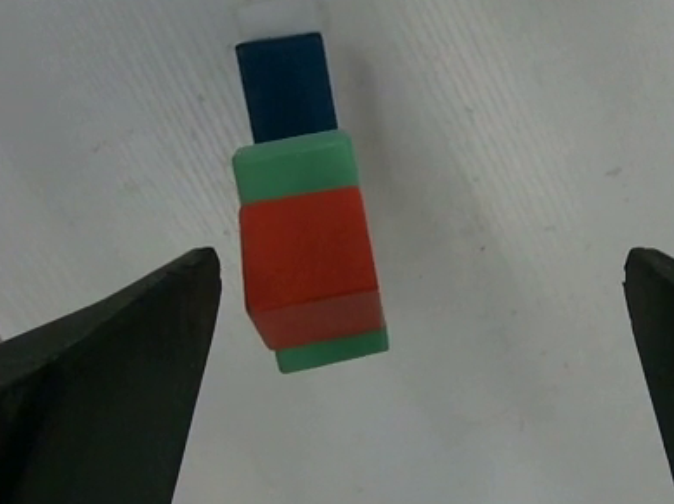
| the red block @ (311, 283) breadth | 3.0 centimeters. |
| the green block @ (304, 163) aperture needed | 1.4 centimeters. |
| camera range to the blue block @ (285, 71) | 23.0 centimeters. |
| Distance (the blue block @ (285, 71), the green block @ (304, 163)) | 7.3 centimeters. |
